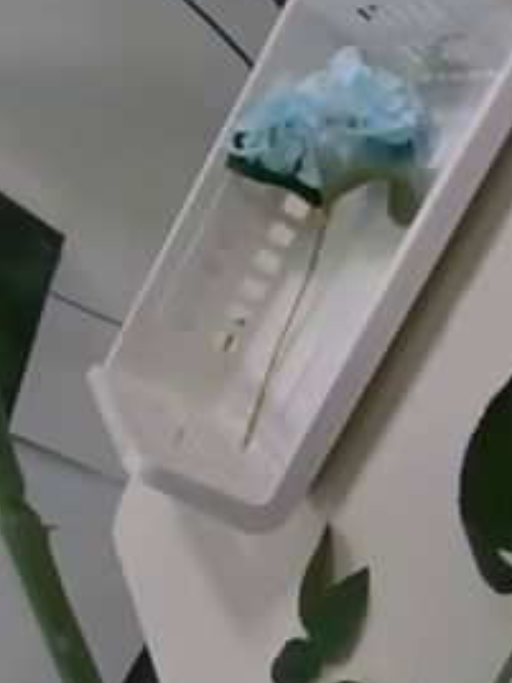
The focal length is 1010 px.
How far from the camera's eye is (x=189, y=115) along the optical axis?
231.9cm

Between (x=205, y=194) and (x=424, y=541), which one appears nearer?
(x=424, y=541)

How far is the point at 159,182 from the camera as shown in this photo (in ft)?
7.688

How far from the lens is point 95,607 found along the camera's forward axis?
263.5 centimetres

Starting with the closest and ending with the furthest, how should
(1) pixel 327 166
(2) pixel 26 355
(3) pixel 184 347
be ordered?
(1) pixel 327 166, (3) pixel 184 347, (2) pixel 26 355

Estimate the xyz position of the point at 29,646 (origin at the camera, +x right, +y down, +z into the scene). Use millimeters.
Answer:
(-610, 819, 2612)

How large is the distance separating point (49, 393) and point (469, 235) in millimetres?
1887

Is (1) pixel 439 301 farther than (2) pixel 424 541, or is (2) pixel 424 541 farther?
(1) pixel 439 301

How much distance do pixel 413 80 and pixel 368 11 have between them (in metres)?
0.068

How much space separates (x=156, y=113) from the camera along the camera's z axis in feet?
7.543

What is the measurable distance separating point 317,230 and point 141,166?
1.557m

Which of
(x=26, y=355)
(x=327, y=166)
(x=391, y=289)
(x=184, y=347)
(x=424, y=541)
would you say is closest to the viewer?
(x=424, y=541)

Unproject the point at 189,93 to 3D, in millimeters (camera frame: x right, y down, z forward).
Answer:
(-148, -548, 2306)

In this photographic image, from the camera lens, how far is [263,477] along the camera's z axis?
70.2cm

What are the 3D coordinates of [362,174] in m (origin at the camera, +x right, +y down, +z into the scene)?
(0.074, -0.115, 0.718)

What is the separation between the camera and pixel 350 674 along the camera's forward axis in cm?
52.3

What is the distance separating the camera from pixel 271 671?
0.591 m

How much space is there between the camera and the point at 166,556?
84.4 centimetres

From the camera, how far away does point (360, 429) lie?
0.644 metres

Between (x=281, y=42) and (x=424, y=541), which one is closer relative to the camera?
(x=424, y=541)

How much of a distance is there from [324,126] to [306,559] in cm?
30.3

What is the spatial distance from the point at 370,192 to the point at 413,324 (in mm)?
163

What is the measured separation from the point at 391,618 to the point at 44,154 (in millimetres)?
1906
